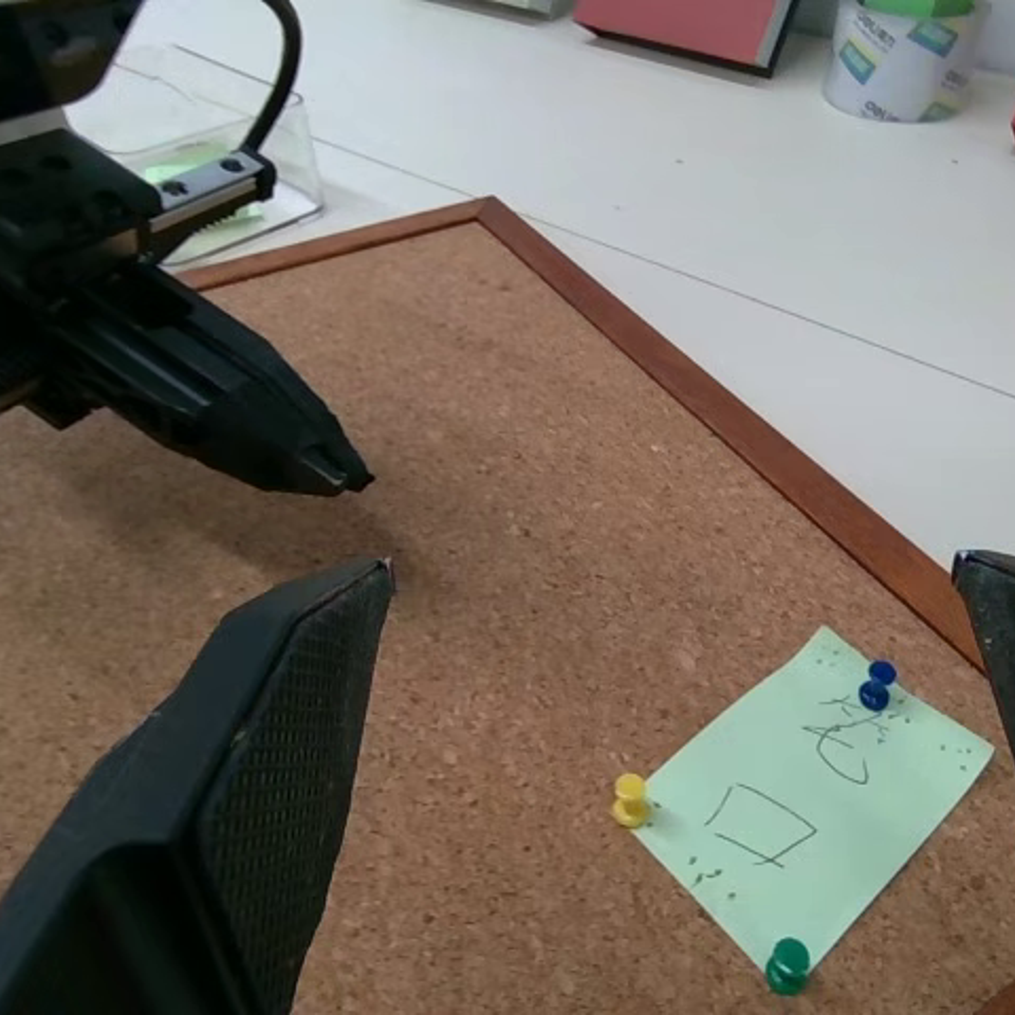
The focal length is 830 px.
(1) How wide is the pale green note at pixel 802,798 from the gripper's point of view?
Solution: 5.1 cm
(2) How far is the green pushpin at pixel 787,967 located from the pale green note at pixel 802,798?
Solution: 4.1 cm
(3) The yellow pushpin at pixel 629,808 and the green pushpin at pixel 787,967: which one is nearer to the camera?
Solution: The green pushpin
